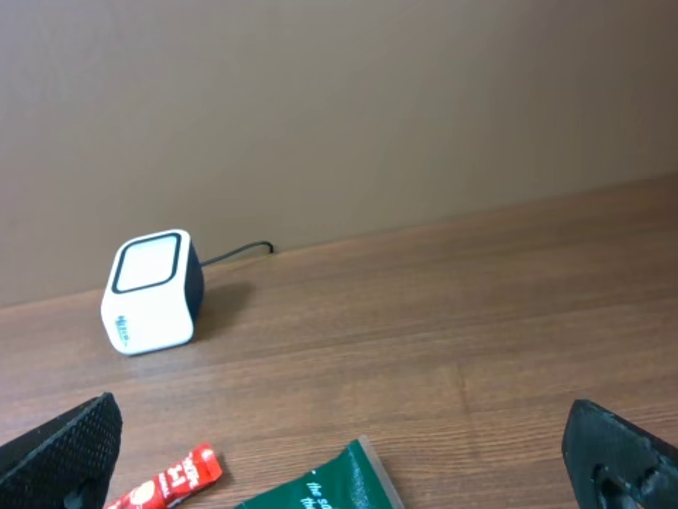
1. Along the hand's own axes, what displacement gets it to the small red-and-white packet, in millimetres?
left by 102, down by 195 and forward by 148
2. Measure the sideways offset of the white barcode scanner from the jaws. I need it in millimetres.
left by 194
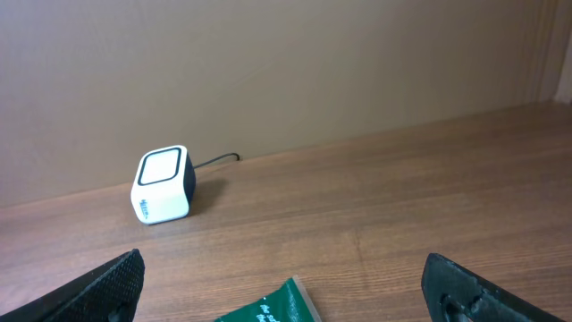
3. Measure the sideways offset of the white barcode scanner from the jaws. I need it in millimetres.
left by 194
